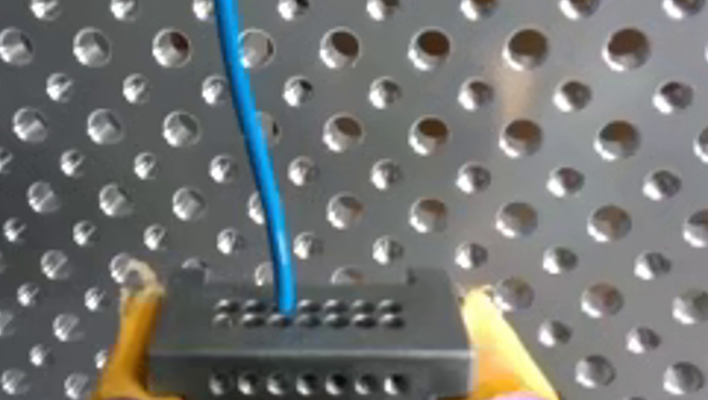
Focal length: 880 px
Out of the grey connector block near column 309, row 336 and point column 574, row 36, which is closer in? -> the grey connector block near column 309, row 336
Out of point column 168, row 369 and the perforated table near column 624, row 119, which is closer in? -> point column 168, row 369
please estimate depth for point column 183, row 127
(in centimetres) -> 21.7 centimetres
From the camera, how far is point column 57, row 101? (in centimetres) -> 21.4 centimetres
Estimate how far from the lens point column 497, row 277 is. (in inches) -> 8.5 inches
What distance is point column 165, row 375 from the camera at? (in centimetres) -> 11.6 centimetres
